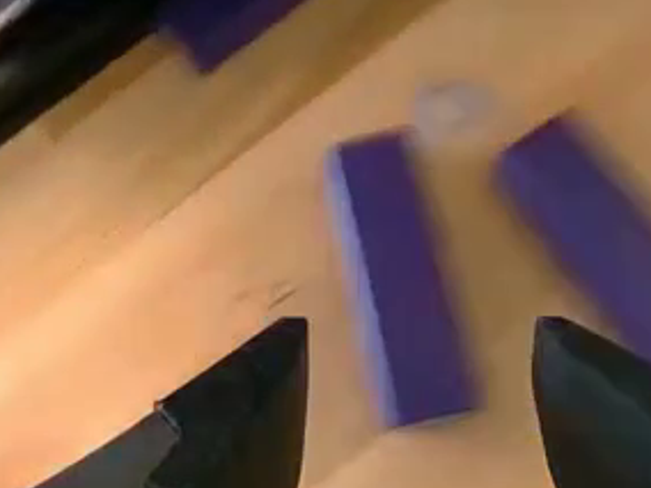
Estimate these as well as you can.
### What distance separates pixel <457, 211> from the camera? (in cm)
About 22.6 cm

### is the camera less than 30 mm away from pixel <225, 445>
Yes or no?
No

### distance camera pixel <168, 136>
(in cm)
About 25.0 cm

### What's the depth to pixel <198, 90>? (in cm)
About 25.2 cm

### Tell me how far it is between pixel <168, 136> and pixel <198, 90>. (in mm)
About 19 mm

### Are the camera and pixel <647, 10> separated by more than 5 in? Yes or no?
Yes

